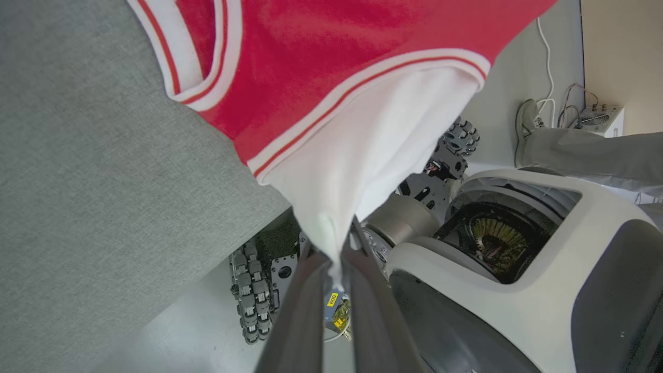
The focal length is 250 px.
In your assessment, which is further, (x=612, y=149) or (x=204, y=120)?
(x=612, y=149)

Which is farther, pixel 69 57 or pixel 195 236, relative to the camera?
pixel 195 236

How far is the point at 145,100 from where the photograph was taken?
0.145 metres

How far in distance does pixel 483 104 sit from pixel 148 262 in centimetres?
58.5

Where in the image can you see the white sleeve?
(373, 156)

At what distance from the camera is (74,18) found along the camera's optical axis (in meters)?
0.122

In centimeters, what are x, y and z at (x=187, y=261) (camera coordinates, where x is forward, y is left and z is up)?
(19.1, 10.7, -6.3)

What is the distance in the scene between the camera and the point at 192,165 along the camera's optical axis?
6.70 inches

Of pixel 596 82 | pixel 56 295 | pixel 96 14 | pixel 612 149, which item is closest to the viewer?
pixel 96 14

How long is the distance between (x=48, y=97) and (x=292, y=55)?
0.130m

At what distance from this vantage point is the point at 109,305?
0.172 metres

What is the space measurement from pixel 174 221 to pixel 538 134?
2.401ft

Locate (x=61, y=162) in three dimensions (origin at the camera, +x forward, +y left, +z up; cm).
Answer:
(13.6, 14.9, 0.9)

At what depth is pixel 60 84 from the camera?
0.416ft

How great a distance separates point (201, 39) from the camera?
139 mm

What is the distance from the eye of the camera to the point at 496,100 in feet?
1.684

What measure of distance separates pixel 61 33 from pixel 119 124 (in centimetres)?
5.0

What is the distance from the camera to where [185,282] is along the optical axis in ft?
0.639
